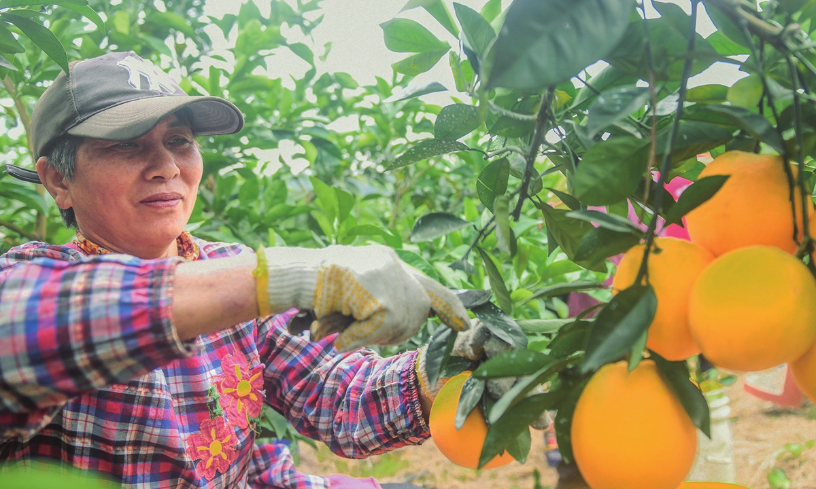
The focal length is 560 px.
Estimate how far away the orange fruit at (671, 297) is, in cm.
47.5
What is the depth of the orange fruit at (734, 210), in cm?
47.0
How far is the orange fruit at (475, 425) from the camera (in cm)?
72.9
